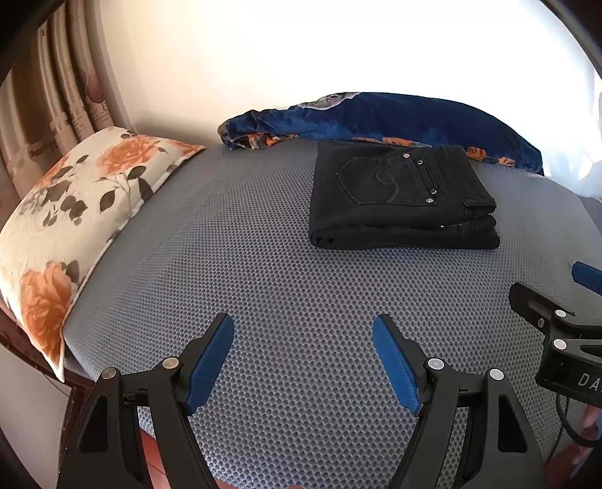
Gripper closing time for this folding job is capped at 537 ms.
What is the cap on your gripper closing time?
My gripper closing time is capped at 537 ms.

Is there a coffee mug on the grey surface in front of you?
No, there isn't.

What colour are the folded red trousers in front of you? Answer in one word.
Black

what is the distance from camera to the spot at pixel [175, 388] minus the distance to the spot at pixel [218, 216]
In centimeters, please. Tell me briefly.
-27.2 cm, approximately.

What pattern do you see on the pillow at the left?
It has large orange flowers with dark leaves on a cream background.

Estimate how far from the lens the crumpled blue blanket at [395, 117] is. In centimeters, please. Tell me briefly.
I'd say 36.7 cm.

